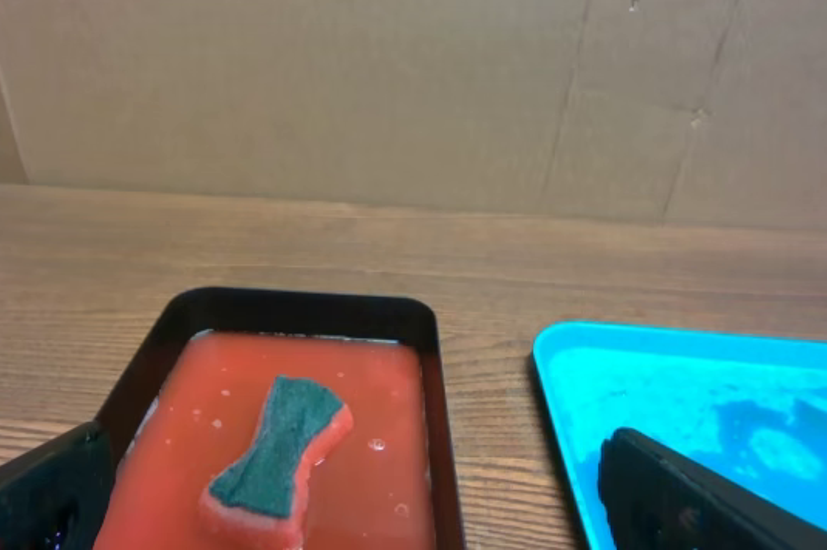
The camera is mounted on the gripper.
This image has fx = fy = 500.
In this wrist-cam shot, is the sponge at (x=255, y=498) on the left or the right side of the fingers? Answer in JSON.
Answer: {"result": "left"}
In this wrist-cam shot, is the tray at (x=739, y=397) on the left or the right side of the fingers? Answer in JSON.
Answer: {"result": "right"}
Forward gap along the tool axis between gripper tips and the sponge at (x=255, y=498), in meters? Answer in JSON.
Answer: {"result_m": 0.093}
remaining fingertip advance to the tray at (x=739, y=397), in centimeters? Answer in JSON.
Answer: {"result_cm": 19.8}
